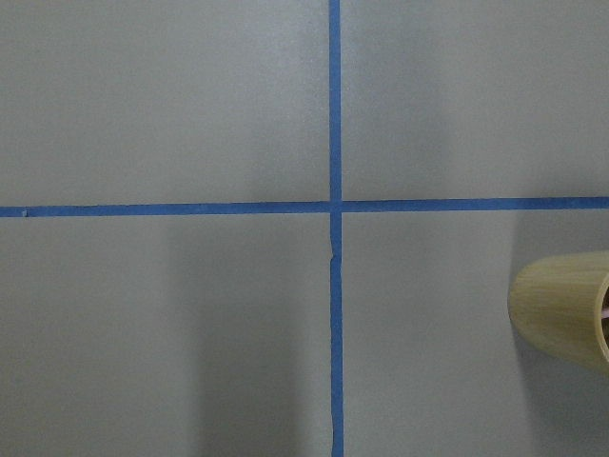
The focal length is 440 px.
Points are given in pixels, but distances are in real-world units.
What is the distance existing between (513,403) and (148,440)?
0.312 metres

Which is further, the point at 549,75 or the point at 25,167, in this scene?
the point at 25,167

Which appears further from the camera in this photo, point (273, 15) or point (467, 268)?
point (273, 15)

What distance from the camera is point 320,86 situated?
1.299 ft

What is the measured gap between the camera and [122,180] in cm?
40.5

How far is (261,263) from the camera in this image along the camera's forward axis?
38.9 centimetres

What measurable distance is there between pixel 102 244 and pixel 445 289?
0.308 m

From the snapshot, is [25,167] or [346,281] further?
[25,167]

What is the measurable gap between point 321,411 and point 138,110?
0.316 metres

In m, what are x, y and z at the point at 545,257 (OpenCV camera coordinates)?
(0.201, 0.026, 0.369)

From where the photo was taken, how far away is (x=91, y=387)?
39.3 cm

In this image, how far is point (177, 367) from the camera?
0.388 m

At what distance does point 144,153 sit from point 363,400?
293 mm

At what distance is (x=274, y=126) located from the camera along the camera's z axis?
1.302 ft

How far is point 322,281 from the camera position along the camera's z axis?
0.383 meters

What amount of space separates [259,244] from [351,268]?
0.084 meters

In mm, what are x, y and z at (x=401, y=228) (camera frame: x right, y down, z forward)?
(83, 2, 381)

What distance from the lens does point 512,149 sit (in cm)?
37.8

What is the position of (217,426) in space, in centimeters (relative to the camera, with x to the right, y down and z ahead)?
(-7.6, 17.2, 38.1)

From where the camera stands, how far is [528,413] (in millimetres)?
361

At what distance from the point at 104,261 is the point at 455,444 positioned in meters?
0.343
